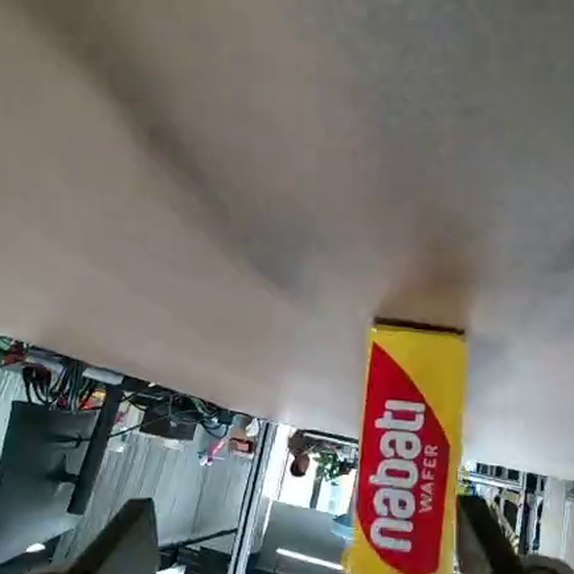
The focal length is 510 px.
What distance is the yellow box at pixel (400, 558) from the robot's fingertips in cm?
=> 3.5 centimeters
